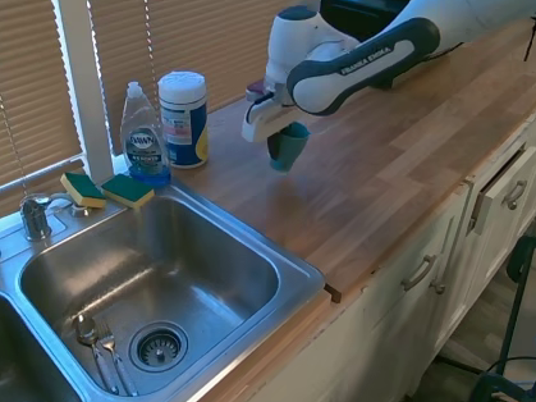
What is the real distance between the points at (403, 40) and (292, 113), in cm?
34.3
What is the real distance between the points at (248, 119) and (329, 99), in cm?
19.4
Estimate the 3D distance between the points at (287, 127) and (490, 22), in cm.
46.0
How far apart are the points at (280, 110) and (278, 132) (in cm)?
6.4
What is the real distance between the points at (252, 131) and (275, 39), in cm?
18.2
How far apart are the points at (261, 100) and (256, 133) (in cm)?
6.7
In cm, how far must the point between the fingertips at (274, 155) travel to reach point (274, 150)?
3.0
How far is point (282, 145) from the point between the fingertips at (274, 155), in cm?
3.6
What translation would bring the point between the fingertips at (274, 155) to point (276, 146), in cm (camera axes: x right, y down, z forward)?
0.2, -2.1, -3.7
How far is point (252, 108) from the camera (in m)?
0.970
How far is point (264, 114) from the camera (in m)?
0.979
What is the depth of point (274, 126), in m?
1.029
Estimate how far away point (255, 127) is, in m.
0.983
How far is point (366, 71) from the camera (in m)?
0.789
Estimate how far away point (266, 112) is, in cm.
98.2
